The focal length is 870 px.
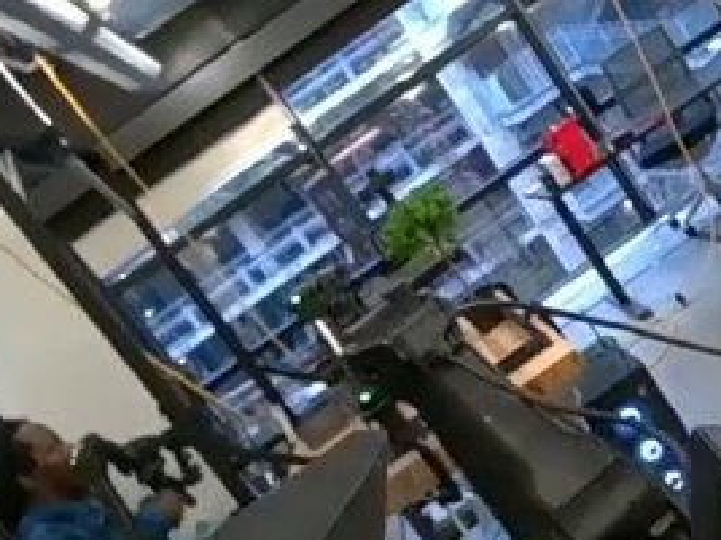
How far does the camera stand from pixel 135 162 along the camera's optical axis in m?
4.481

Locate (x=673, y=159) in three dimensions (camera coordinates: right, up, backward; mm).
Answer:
(1650, 582, -4493)

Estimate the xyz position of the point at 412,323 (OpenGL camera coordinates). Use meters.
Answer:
(0.040, -0.039, -0.637)

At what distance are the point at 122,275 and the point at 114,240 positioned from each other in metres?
0.188

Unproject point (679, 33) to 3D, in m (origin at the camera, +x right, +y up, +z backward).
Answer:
(1.626, 1.206, -4.375)

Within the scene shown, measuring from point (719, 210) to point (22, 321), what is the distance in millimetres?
3501

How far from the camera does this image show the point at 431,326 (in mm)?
625

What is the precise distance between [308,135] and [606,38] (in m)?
1.577

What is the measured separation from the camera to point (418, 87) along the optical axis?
173.87 inches

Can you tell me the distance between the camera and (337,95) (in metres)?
4.434

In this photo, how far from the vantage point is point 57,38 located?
3.152 m

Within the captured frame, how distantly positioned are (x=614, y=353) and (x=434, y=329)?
2.159 meters

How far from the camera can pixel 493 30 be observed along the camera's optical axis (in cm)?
438.4

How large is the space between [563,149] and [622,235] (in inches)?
22.25

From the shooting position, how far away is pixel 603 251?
14.793ft

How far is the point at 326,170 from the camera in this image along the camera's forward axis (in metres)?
4.456

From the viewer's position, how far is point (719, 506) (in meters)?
0.099
